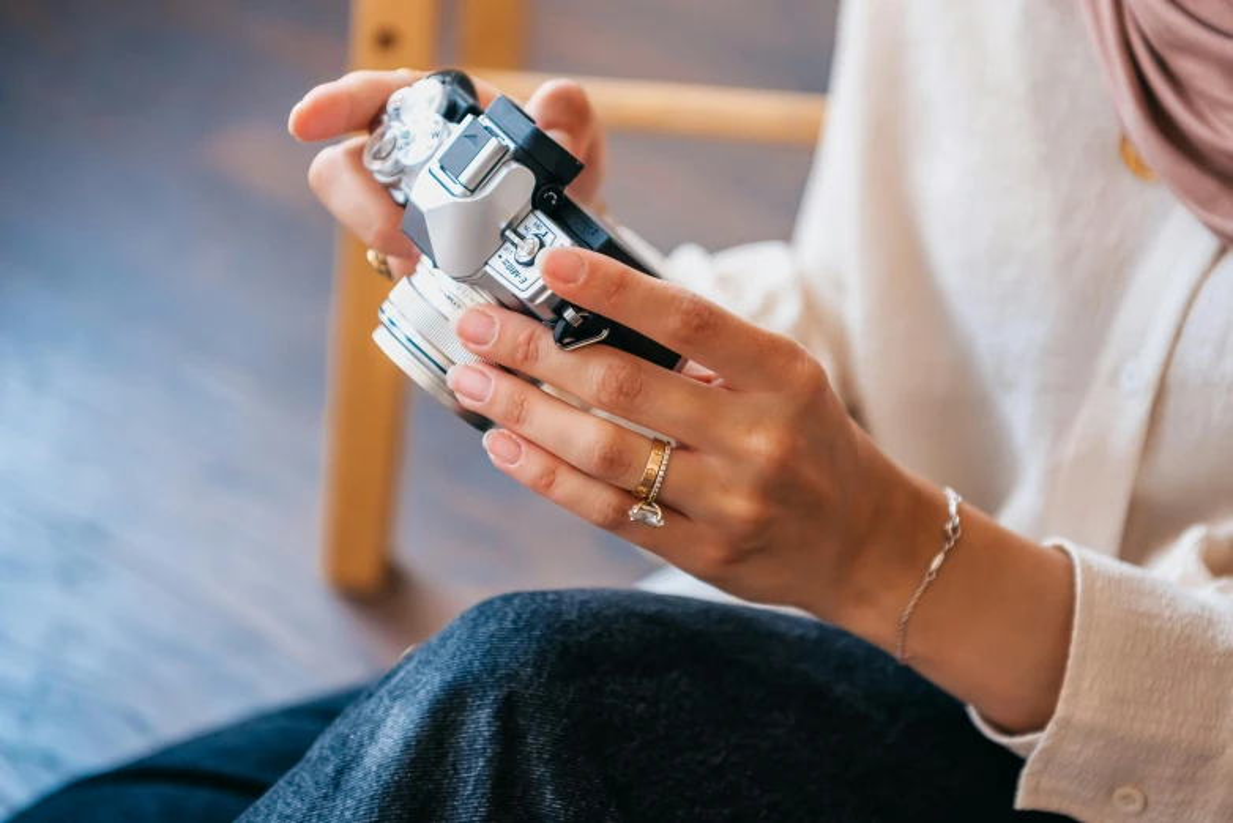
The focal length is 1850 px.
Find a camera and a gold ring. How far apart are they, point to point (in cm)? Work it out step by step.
Camera: at (481, 229), depth: about 53.2 cm
Gold ring: at (656, 483), depth: about 55.1 cm
Gap across the image: about 9.0 cm
Depth gap = 55.1 - 53.2 = 1.9 cm
Distance = sqrt(gap across the image^2 + depth gap^2) = sqrt(9.0^2 + 1.9^2) = 9.2 cm
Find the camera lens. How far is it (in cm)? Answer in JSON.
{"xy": [429, 331], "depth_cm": 55.9}
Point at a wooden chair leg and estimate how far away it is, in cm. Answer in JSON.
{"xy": [361, 431], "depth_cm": 96.9}
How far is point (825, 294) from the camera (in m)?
0.753
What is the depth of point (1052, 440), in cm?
68.1
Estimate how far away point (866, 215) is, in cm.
72.3
